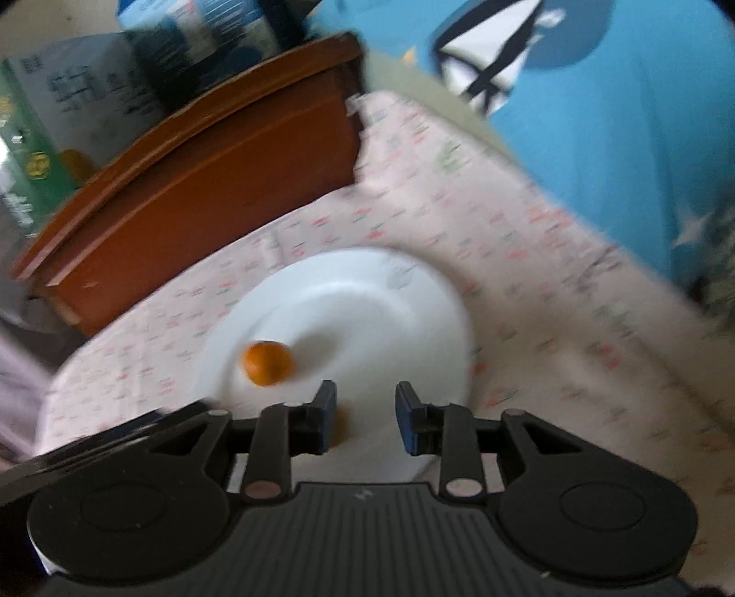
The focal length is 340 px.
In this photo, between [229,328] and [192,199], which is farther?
[192,199]

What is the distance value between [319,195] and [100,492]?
1.201ft

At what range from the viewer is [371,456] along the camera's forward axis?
0.589 ft

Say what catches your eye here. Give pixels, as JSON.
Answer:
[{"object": "small brown fruit", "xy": [341, 425]}]

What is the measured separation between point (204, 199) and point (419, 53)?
0.857ft

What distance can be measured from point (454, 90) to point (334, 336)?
0.584ft

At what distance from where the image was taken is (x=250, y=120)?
286 mm

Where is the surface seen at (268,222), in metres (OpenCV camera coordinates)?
(-0.107, -0.098, 0.371)

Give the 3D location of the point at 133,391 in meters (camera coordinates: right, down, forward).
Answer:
(-0.231, 0.083, 0.281)

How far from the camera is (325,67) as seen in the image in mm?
262

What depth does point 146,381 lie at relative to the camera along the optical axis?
28.3 centimetres

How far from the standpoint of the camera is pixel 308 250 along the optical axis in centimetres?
32.2

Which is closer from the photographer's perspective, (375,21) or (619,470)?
(619,470)

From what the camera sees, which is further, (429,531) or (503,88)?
(503,88)

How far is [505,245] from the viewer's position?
0.637 ft

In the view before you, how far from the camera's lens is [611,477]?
1.97 inches

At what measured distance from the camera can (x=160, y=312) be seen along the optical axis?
343 millimetres

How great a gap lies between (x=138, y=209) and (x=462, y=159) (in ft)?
1.061
